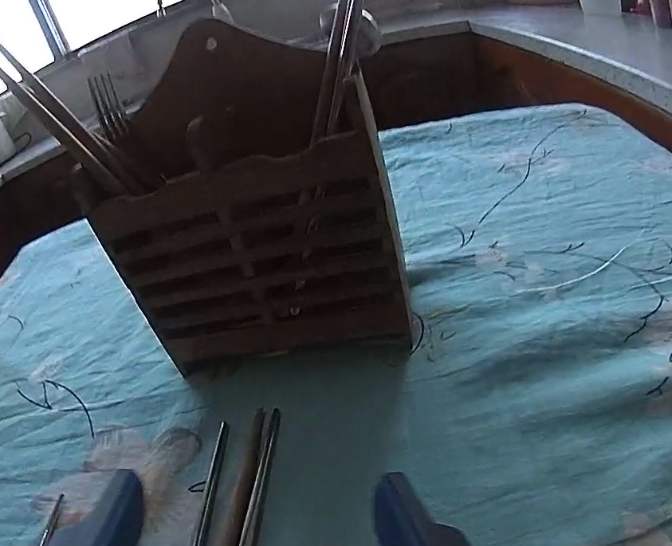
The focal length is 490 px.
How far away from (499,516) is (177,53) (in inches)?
10.58

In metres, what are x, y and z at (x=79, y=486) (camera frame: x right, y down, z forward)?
(-0.136, 0.112, 0.218)

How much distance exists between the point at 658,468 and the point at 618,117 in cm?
45.4

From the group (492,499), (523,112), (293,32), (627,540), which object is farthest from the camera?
(293,32)

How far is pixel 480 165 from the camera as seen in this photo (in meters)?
0.427

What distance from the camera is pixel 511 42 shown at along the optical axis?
2.769 feet

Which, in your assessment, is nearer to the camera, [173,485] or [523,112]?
[173,485]

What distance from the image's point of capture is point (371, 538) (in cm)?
16.7

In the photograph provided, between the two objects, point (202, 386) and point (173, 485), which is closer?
point (173, 485)

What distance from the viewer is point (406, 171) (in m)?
0.446

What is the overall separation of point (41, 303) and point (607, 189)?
20.74 inches

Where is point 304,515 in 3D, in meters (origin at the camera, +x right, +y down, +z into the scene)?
(-0.011, 0.098, 0.182)

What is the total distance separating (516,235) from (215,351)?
210mm

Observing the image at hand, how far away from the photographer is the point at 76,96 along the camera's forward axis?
1.649 meters

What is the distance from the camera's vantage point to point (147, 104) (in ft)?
0.822

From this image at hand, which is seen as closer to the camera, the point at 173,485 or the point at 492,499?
the point at 492,499

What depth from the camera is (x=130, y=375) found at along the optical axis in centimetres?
29.0

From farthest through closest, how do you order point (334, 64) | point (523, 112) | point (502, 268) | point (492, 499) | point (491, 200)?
point (523, 112) → point (491, 200) → point (502, 268) → point (334, 64) → point (492, 499)

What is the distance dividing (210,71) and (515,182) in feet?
0.841

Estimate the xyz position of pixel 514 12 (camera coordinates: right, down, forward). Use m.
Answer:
(0.482, -0.686, 1.092)

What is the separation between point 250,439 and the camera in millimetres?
222

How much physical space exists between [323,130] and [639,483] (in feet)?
0.691

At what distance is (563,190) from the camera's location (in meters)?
0.357
